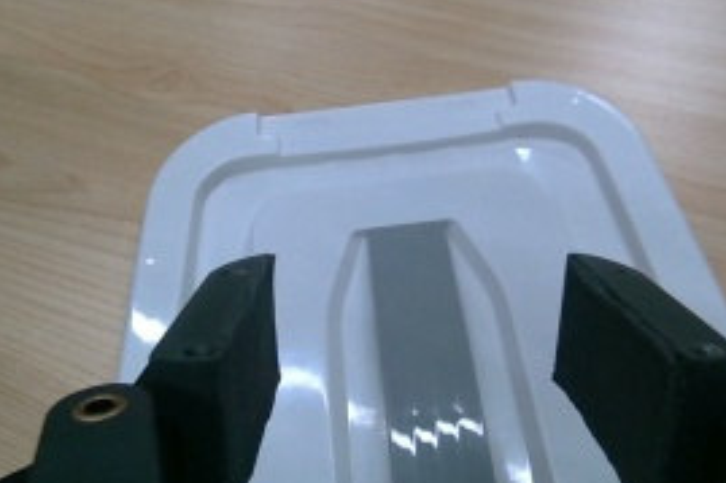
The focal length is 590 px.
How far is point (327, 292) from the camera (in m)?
0.178
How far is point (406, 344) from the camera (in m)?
0.165
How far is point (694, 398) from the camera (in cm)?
7.0
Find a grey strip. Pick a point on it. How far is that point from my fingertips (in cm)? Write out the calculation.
Where the fingertips would meet: at (417, 298), depth ≈ 11.2 cm
Grey strip: at (430, 387), depth ≈ 15.8 cm
Forward = object depth − fingertip depth = 15.8 − 11.2 = 4.6 cm
Right of the fingertips ≈ 0.7 cm
Down from the fingertips ≈ 2.7 cm
Distance = √(forward² + right² + down²) = √(4.6² + 0.7² + 2.7²) = 5.4 cm
